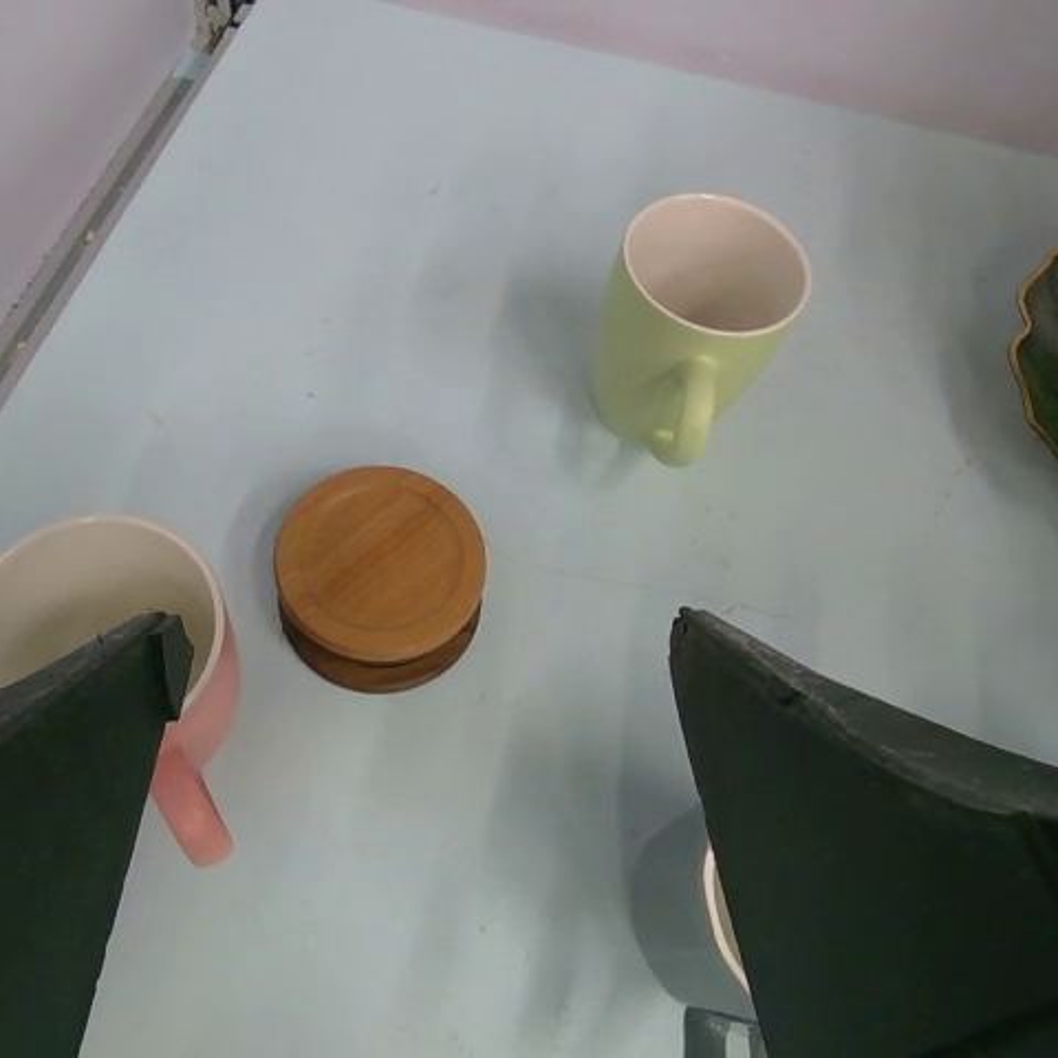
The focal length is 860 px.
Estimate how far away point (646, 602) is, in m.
0.399
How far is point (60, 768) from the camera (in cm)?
10.6
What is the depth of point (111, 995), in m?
0.313
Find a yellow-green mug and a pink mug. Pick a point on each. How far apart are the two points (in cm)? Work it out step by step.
Yellow-green mug: at (710, 281), depth ≈ 40.7 cm
Pink mug: at (82, 574), depth ≈ 30.0 cm
Difference in the image plane ≈ 28.8 cm
Depth difference = 40.7 - 30.0 = 10.7 cm
Total distance = √(difference in the image plane² + depth difference²) = √(28.8² + 10.7²) = 30.7 cm
